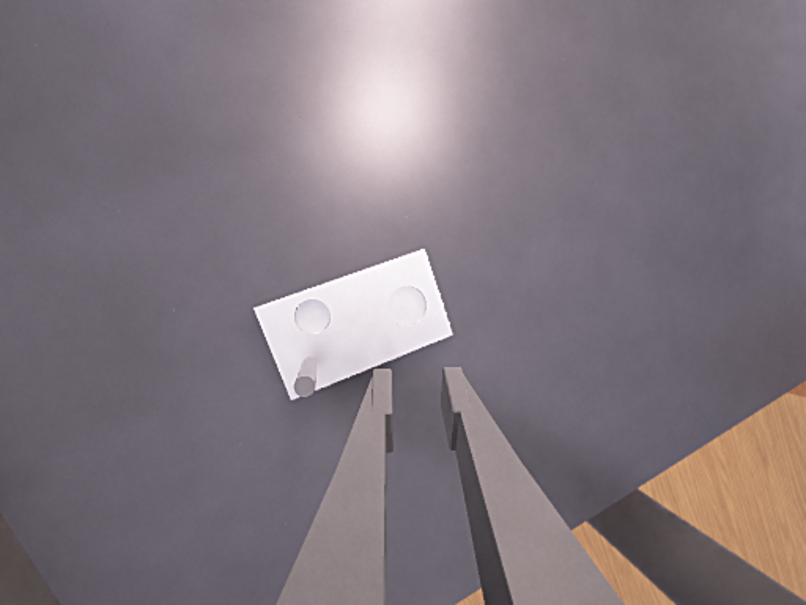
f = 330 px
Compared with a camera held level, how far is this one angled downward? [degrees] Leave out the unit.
77
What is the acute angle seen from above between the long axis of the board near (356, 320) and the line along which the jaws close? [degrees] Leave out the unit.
18
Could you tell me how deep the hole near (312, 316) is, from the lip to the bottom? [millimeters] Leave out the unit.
9
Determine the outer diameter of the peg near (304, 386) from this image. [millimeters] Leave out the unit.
10
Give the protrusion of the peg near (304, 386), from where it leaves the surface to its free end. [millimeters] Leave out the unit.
45
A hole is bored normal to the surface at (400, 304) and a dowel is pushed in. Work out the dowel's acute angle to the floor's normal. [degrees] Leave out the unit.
0
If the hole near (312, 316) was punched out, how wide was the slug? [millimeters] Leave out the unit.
22
